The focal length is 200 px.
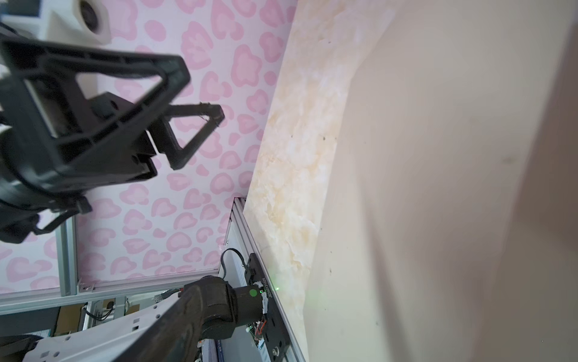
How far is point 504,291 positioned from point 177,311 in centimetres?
19.6

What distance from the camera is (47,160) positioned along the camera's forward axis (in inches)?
4.05

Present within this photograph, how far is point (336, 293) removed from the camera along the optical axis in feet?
0.848

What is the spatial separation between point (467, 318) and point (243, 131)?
552 mm

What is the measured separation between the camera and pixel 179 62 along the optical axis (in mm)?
125

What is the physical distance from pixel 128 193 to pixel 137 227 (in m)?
0.104

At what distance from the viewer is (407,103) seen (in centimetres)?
20.2

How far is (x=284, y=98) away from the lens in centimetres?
43.1

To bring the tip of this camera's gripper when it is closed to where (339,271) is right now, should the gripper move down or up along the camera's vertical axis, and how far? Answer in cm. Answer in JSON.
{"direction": "down", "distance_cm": 5.6}

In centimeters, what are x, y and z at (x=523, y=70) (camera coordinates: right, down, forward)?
(15.9, -7.0, 13.6)

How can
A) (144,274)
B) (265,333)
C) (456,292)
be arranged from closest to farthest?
(456,292)
(265,333)
(144,274)

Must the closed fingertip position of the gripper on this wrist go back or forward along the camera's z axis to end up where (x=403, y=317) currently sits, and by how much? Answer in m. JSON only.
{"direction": "back", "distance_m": 0.023}

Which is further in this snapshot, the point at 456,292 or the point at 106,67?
the point at 456,292

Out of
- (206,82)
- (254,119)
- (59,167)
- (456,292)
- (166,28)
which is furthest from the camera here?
(254,119)

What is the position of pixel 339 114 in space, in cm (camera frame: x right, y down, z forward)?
(7.3, -8.8, 28.4)

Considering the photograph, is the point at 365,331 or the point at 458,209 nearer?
the point at 458,209

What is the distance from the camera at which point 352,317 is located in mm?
235

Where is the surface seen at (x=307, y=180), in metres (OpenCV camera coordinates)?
(0.034, -0.001, 0.334)

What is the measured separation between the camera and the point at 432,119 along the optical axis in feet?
0.596

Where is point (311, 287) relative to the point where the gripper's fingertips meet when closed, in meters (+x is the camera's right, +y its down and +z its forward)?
(0.037, 0.096, 0.206)

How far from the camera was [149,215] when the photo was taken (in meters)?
0.567

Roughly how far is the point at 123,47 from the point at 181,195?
1.113 feet

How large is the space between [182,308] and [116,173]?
113 millimetres

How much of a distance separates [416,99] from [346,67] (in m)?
0.120

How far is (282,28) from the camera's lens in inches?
20.06

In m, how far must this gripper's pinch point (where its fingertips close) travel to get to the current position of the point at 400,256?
0.149

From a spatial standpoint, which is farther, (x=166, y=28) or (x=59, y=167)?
(x=166, y=28)
